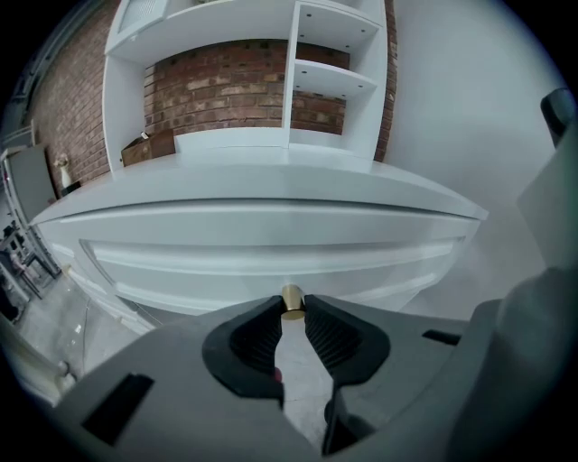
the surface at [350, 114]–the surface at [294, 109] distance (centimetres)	25.7
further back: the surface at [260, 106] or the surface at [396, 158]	surface at [396, 158]
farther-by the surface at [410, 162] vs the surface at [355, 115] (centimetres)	10.1
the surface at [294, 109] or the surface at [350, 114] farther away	surface at [294, 109]
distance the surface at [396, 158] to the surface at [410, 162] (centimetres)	9.5
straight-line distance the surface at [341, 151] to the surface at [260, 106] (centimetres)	45.9
